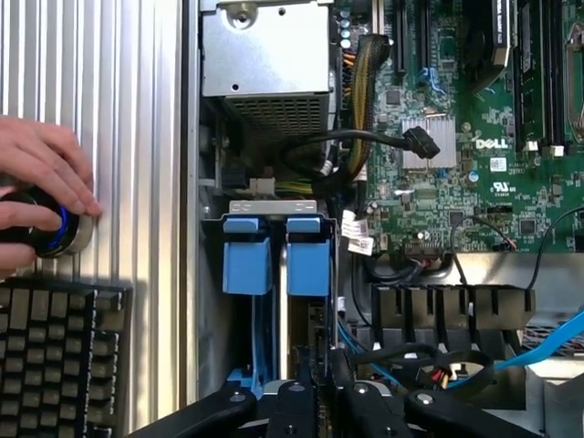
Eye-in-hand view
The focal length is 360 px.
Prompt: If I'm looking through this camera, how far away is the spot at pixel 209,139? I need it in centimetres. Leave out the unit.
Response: 19.1

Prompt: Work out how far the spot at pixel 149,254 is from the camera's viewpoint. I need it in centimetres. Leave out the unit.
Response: 35.1

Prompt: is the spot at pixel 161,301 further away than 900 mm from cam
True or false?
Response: false

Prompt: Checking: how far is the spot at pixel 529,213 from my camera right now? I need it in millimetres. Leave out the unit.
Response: 303

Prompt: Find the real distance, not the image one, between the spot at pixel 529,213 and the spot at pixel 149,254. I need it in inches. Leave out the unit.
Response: 13.7

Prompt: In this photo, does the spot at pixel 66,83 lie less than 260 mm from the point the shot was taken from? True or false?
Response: false

